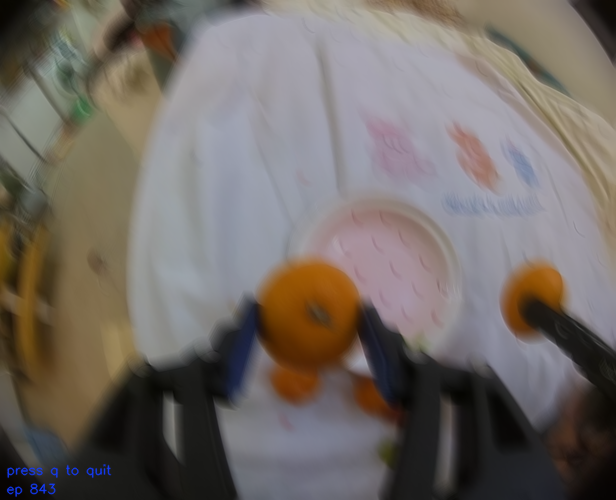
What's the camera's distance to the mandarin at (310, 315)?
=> Roughly 10 centimeters.
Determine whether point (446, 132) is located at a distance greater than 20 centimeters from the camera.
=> Yes.
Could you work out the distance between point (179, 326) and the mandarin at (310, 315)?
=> Roughly 16 centimeters.
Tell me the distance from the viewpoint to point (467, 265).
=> Roughly 26 centimeters.
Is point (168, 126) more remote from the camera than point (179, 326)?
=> Yes.
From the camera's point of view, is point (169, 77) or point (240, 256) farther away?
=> Point (169, 77).
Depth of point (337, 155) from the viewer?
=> Roughly 30 centimeters.
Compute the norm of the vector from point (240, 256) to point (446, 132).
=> Roughly 40 centimeters.
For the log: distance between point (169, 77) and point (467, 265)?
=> Roughly 56 centimeters.
